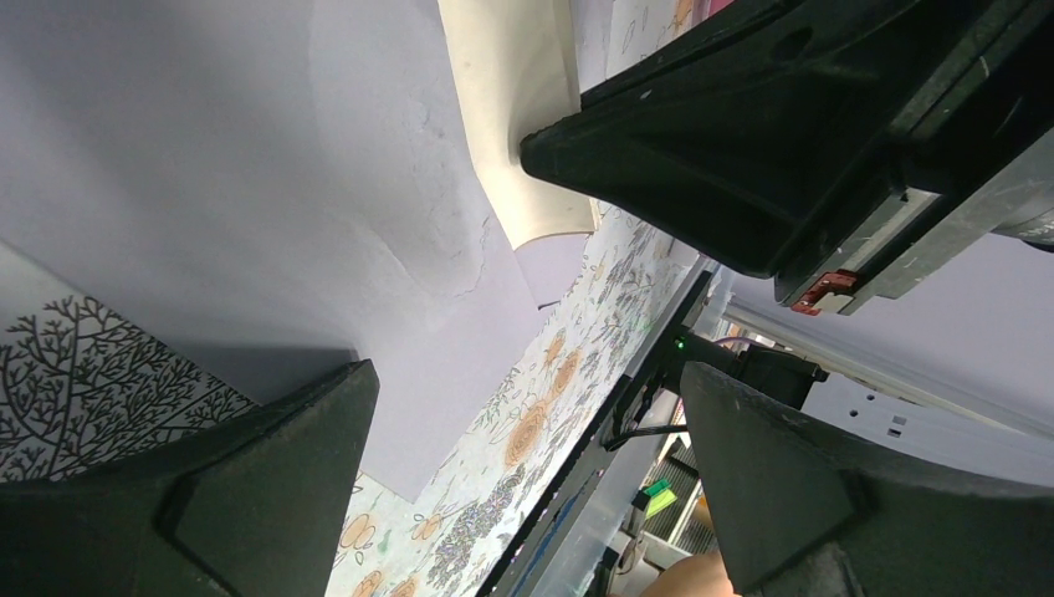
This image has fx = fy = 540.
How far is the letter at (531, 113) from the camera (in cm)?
14.9
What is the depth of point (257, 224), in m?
0.105
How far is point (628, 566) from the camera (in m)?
1.082
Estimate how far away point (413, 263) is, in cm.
15.2
